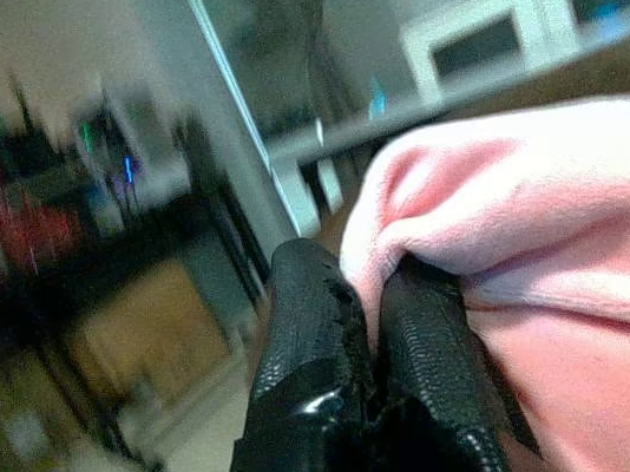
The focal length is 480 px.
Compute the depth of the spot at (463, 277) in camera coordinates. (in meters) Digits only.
0.082

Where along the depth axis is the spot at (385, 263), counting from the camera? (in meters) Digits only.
0.078

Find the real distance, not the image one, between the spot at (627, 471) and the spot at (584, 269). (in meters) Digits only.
0.028

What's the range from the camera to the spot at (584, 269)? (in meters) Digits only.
0.073

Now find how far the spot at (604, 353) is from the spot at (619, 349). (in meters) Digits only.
0.002

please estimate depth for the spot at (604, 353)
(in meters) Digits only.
0.070

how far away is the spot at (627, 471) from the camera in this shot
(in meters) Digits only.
0.066

